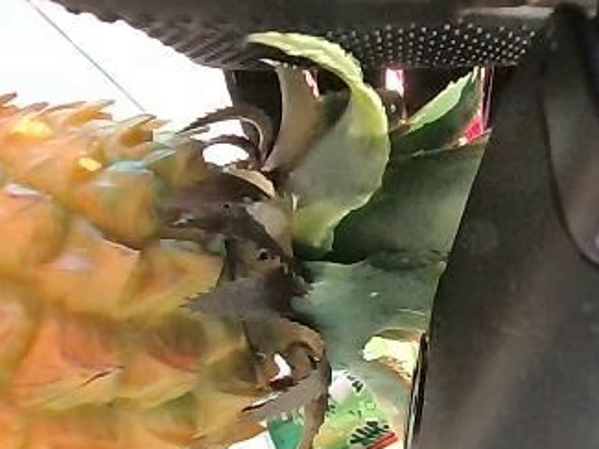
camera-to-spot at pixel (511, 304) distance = 57 millimetres.
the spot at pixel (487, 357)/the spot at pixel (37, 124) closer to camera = The spot at pixel (487, 357).
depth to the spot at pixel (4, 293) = 81 millimetres.
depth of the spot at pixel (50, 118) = 104 millimetres.
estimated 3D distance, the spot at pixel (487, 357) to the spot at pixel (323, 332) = 32 millimetres.
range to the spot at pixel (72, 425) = 81 millimetres.
